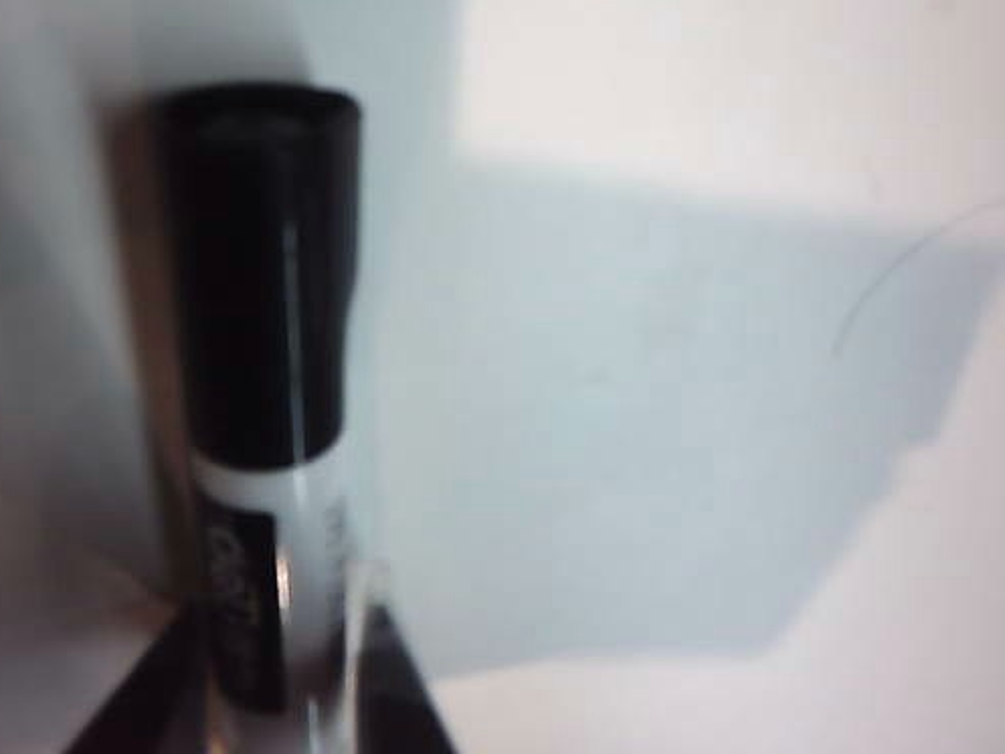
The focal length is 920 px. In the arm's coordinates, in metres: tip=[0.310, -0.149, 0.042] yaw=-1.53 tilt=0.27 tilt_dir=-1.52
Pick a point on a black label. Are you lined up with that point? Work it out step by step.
Black label: at (239, 540)
Going straight down, the gripper lands at: (285, 639)
Offset right in the picture ≈ -0.004 m
Offset up in the picture ≈ 0.015 m
Picture right, in the arm's axes = (cos(yaw), sin(yaw)) = (cos(-1.53), sin(-1.53)) = (0.041, -0.999)
Picture up, in the arm's axes = (-sin(yaw), cos(yaw)) = (0.999, 0.041)
Move = offset right × picture right + offset up × picture up = -0.004 × (0.041, -0.999) + 0.015 × (0.999, 0.041) = (0.015, 0.005) m
New position = tip + move = (0.310, -0.149) + (0.015, 0.005) = (0.325, -0.144) m
Length of the move = √(0.015² + 0.005²) = 0.016 m
Lined up (within 0.02 m)? 0.016 < 0.02, so yes
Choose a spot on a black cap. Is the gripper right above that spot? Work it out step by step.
Black cap: at (257, 156)
Going straight down, the gripper lands at: (285, 639)
Offset right in the picture ≈ -0.001 m
Offset up in the picture ≈ 0.053 m
Picture right, in the arm's axes = (cos(yaw), sin(yaw)) = (cos(-1.53), sin(-1.53)) = (0.041, -0.999)
Picture up, in the arm's axes = (-sin(yaw), cos(yaw)) = (0.999, 0.041)
Move = offset right × picture right + offset up × picture up = -0.001 × (0.041, -0.999) + 0.053 × (0.999, 0.041) = (0.053, 0.003) m
New position = tip + move = (0.310, -0.149) + (0.053, 0.003) = (0.363, -0.146) m
Length of the move = √(0.053² + 0.003²) = 0.053 m
Lined up (within 0.02 m)? 0.053 ≥ 0.02, so no
